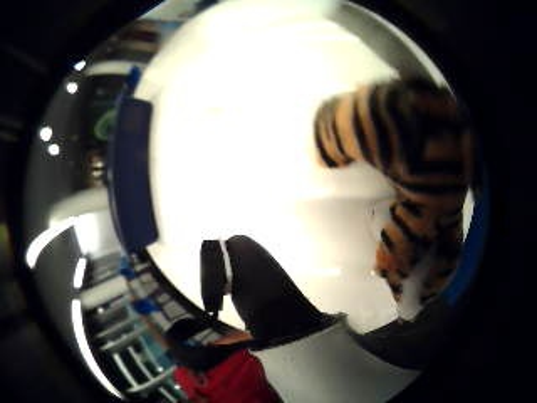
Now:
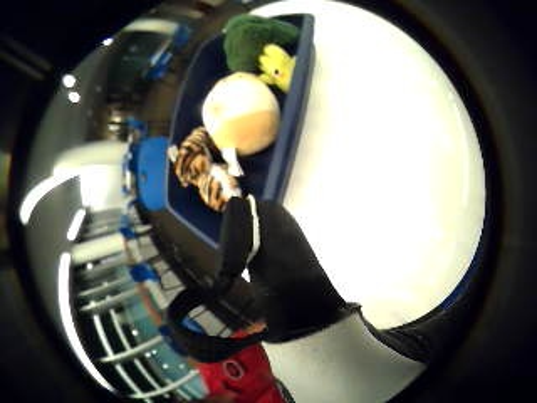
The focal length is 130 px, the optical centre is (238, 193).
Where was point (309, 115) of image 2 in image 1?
[153, 153]
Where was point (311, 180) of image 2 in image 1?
[161, 199]
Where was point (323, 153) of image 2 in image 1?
[160, 178]
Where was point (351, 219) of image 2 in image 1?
[185, 222]
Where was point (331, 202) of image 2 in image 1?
[172, 212]
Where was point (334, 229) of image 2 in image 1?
[181, 232]
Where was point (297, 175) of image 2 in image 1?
[156, 198]
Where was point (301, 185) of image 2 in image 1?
[159, 204]
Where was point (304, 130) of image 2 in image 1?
[152, 165]
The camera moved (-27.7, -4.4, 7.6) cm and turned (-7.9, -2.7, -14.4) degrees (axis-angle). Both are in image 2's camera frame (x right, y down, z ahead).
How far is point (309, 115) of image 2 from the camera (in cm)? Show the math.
In image 1: (153, 153)
Lens distortion: too large to triangulate
Depth by eye ≈ 18.2 cm
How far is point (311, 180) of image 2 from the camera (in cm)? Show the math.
In image 1: (161, 199)
Lens distortion: too large to triangulate
Depth by eye ≈ 19.7 cm
